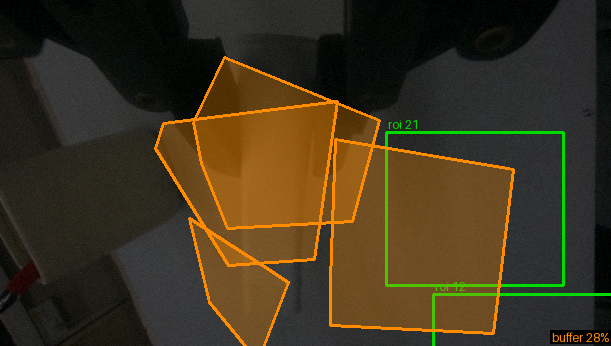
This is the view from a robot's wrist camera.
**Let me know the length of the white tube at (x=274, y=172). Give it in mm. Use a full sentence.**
The span of the white tube at (x=274, y=172) along its longest direction is 75 mm.

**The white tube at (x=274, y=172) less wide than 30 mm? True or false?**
True

